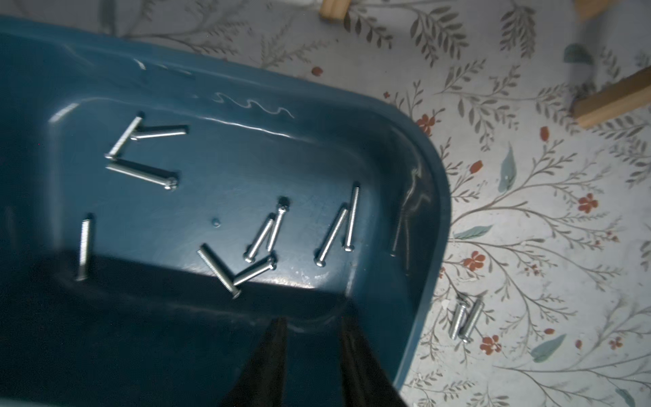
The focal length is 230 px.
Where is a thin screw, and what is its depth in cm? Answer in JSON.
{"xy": [319, 260], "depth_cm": 16.8}
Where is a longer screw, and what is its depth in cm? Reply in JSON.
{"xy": [475, 312], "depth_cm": 18.3}
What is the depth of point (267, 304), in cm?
17.8
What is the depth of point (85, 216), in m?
0.158
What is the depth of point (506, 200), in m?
0.170
